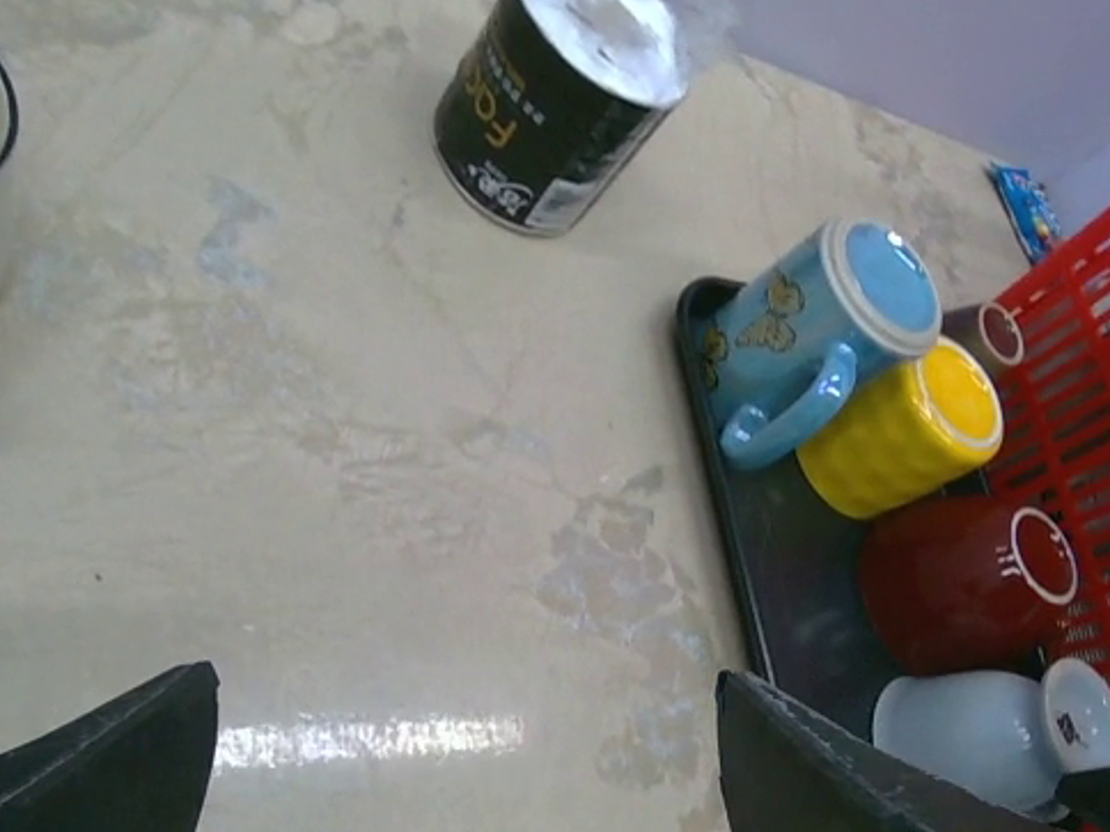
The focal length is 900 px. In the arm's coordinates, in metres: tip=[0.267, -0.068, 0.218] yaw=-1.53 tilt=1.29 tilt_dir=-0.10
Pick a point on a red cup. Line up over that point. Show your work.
Red cup: pixel (968, 576)
Spot straight below the gripper: (219, 818)
Error right in the image ≈ 0.371 m
Error up in the image ≈ 0.139 m
Image right, in the arm's axes = (cos(yaw), sin(yaw)) = (cos(-1.53), sin(-1.53)) = (0.041, -0.999)
Image up, in the arm's axes = (-sin(yaw), cos(yaw)) = (0.999, 0.041)
Move = error right × image right + error up × image up = 0.371 × (0.041, -0.999) + 0.139 × (0.999, 0.041) = (0.154, -0.365) m
Goal = tip + move = (0.267, -0.068) + (0.154, -0.365) = (0.421, -0.433) m
Distance to move = √(0.154² + (-0.365)²) = 0.396 m
Lined up before moving (within 0.02 m)? 0.396 ≥ 0.02, so no
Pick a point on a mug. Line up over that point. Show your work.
Mug: pixel (847, 305)
Spot straight below the gripper: (219, 818)
Error right in the image ≈ 0.241 m
Error up in the image ≈ 0.235 m
Image right, in the arm's axes = (cos(yaw), sin(yaw)) = (cos(-1.53), sin(-1.53)) = (0.041, -0.999)
Image up, in the arm's axes = (-sin(yaw), cos(yaw)) = (0.999, 0.041)
Move = error right × image right + error up × image up = 0.241 × (0.041, -0.999) + 0.235 × (0.999, 0.041) = (0.245, -0.231) m
Goal = tip + move = (0.267, -0.068) + (0.245, -0.231) = (0.512, -0.299) m
Distance to move = √(0.245² + (-0.231)²) = 0.337 m
Lined up before moving (within 0.02 m)? 0.337 ≥ 0.02, so no
